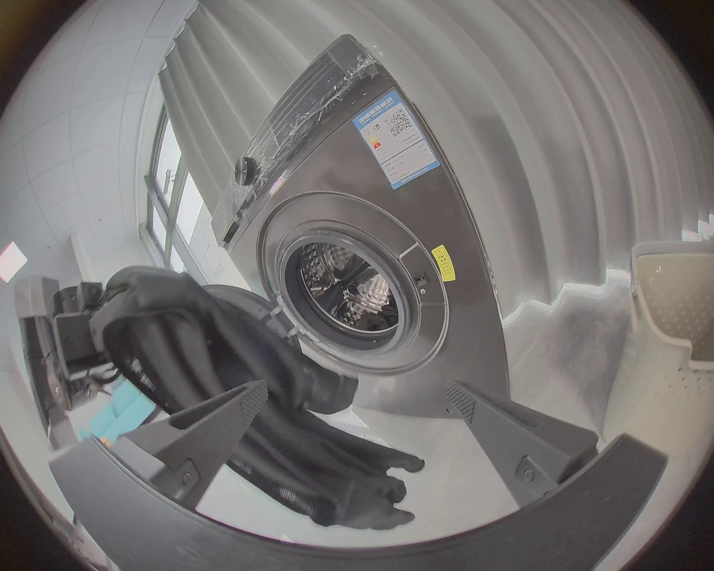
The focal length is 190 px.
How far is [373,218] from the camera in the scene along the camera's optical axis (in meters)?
0.27

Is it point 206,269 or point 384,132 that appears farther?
point 206,269

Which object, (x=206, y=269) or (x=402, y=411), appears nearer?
(x=402, y=411)

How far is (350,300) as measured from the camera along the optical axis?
0.77 m

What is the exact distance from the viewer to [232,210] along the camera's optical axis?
38.3cm

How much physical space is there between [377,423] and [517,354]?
522mm

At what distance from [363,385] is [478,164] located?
77.8 cm

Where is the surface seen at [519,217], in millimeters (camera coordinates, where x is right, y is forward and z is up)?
(537, 506, 226)

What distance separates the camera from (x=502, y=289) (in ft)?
1.91

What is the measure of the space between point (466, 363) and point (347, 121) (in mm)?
441

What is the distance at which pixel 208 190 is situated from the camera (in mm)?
925

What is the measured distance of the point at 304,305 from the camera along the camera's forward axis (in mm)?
510

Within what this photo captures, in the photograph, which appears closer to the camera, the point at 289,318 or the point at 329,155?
the point at 329,155

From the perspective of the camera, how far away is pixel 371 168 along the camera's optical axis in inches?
9.01

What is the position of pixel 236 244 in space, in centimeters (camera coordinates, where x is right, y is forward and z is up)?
(-32.1, 45.6, 11.0)

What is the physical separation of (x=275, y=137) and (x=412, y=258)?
29.5 centimetres

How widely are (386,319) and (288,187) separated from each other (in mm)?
383

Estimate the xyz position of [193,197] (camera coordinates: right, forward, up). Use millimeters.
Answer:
(-1684, 1499, 900)

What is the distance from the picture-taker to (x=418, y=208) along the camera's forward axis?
0.23m

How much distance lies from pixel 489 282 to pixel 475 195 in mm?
417

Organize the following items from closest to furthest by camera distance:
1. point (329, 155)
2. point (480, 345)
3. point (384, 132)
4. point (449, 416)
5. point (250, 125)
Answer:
point (384, 132), point (329, 155), point (480, 345), point (449, 416), point (250, 125)

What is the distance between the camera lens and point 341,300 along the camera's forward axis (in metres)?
0.75

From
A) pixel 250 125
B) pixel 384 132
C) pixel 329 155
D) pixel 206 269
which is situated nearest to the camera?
pixel 384 132
